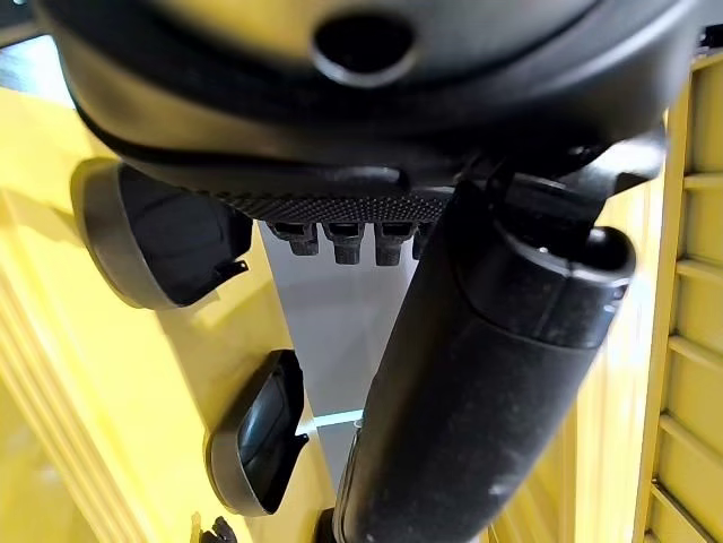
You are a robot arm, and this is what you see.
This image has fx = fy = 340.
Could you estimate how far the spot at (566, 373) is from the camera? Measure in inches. Roughly 2.5 inches
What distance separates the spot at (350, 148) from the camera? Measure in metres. Roughly 0.054 metres
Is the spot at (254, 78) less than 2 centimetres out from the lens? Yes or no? No
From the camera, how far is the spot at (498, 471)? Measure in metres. Roughly 0.074 metres
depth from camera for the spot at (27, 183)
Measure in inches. Roughly 9.1 inches
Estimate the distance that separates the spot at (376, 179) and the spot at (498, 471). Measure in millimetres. Roughly 66 millimetres
